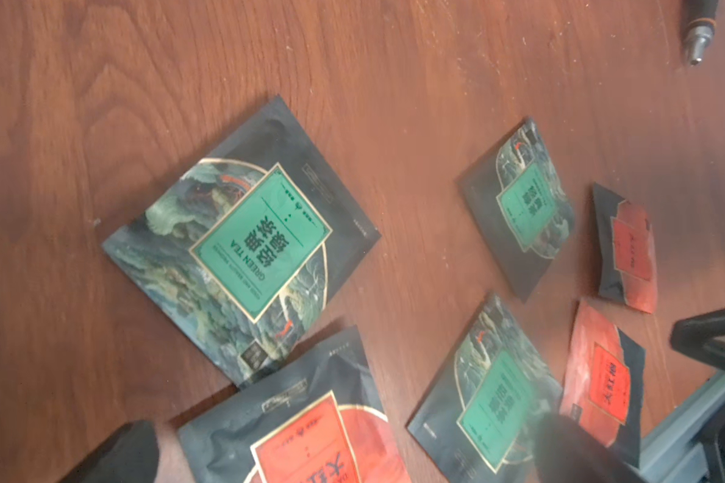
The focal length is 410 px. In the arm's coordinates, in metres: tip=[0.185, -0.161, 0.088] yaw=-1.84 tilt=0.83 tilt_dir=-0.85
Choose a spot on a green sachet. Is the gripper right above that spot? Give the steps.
Green sachet: pixel (261, 241)
Spot straight below the gripper: (242, 370)
Offset right in the image: about 0.004 m
Offset up in the image: about 0.049 m
Image right, in the arm's axes = (cos(yaw), sin(yaw)) = (cos(-1.84), sin(-1.84)) = (-0.266, -0.964)
Image up, in the arm's axes = (-sin(yaw), cos(yaw)) = (0.964, -0.266)
Move = offset right * image right + offset up * image up = 0.004 * (-0.266, -0.964) + 0.049 * (0.964, -0.266) = (0.046, -0.017) m
Target = tip + move = (0.185, -0.161) + (0.046, -0.017) = (0.231, -0.178) m
Length of the move = sqrt(0.046^2 + (-0.017)^2) = 0.049 m
Lined up (within 0.02 m)? 0.049 >= 0.02, so no
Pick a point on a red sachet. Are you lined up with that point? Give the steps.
Red sachet: pixel (311, 465)
Spot straight below the gripper: (242, 370)
Offset right in the image: about 0.031 m
Offset up in the image: about -0.038 m
Image right, in the arm's axes = (cos(yaw), sin(yaw)) = (cos(-1.84), sin(-1.84)) = (-0.266, -0.964)
Image up, in the arm's axes = (-sin(yaw), cos(yaw)) = (0.964, -0.266)
Move = offset right * image right + offset up * image up = 0.031 * (-0.266, -0.964) + (-0.038) * (0.964, -0.266) = (-0.045, -0.020) m
Target = tip + move = (0.185, -0.161) + (-0.045, -0.020) = (0.140, -0.181) m
Length of the move = sqrt((-0.045)^2 + (-0.020)^2) = 0.049 m
Lined up (within 0.02 m)? 0.049 >= 0.02, so no
